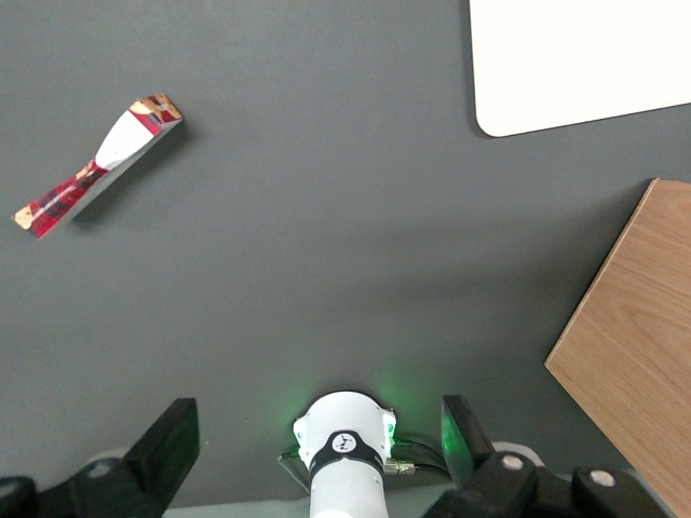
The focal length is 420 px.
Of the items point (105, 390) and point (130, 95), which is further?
point (105, 390)

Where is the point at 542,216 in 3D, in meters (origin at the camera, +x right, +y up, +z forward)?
(0.300, 0.075, 0.645)

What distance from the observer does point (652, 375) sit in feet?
1.787

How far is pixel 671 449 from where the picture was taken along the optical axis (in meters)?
0.501

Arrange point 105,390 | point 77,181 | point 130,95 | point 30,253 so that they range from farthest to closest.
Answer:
point 105,390 → point 30,253 → point 130,95 → point 77,181

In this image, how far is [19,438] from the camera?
29.99 inches

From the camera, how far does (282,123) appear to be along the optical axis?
581 millimetres

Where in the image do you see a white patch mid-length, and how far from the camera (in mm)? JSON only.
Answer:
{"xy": [124, 138], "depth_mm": 504}

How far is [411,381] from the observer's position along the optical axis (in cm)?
74.8

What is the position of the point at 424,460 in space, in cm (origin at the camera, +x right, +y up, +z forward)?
(14.7, -37.8, 80.6)

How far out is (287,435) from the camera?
783mm

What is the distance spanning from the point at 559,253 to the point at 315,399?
485 mm

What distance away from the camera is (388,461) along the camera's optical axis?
2.472ft

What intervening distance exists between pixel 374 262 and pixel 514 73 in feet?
1.084

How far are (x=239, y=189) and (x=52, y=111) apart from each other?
10.42 inches

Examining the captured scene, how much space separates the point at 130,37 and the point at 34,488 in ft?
1.943

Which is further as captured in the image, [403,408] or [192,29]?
[403,408]

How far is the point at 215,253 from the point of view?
64.6 cm
